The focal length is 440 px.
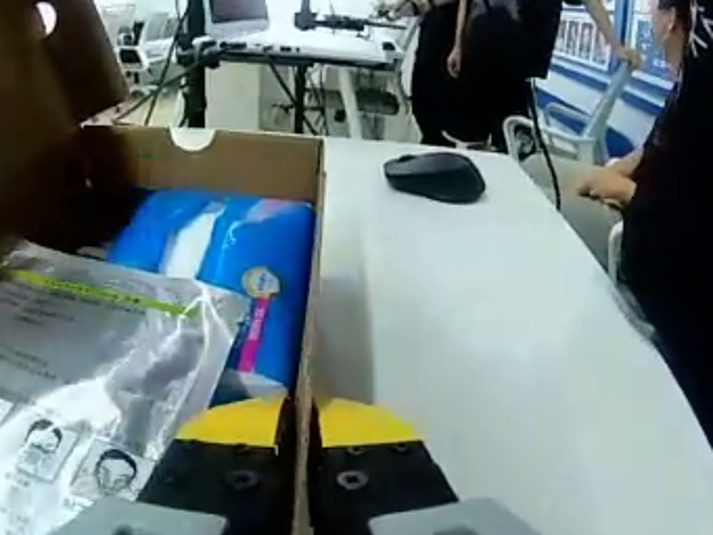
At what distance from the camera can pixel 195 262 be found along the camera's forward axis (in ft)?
0.58

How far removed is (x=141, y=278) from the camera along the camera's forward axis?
0.506 feet

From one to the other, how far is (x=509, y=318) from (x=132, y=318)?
0.21 metres

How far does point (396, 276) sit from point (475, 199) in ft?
0.54

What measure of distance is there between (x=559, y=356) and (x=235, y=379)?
18.7cm

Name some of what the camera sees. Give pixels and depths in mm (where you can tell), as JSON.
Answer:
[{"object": "blue pack", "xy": [222, 256], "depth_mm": 182}, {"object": "white bench", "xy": [515, 364], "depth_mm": 227}, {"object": "clear plastic packet", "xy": [24, 416]}]

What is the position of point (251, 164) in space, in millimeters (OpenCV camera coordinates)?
(-58, -57, 235)

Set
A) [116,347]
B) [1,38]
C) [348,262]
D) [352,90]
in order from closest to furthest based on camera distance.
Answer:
[116,347]
[1,38]
[348,262]
[352,90]

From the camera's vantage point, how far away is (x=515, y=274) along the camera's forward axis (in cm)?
30.3

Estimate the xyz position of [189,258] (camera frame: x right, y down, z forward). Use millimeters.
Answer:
(-71, -3, 179)

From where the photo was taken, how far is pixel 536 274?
1.008ft

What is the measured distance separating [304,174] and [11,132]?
160 mm

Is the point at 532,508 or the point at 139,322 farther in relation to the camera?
the point at 532,508

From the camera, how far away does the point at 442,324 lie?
9.86 inches

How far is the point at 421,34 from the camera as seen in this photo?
170.4 cm

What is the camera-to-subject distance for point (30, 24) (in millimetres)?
161

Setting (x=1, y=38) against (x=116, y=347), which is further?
(x=1, y=38)

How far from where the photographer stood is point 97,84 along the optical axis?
0.692 feet
